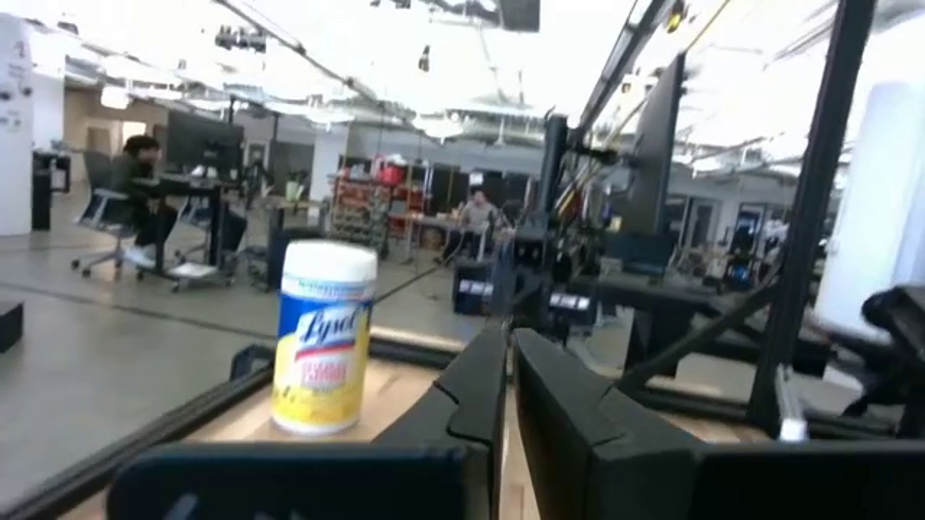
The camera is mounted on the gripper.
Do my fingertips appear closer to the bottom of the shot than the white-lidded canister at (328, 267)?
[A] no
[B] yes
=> B
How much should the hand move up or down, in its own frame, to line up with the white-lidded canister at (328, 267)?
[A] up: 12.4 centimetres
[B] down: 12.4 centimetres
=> B
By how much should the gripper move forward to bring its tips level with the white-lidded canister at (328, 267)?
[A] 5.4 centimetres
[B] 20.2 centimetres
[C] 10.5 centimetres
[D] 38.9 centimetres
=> D
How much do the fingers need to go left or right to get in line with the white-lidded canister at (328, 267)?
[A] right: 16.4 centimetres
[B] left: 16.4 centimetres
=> B
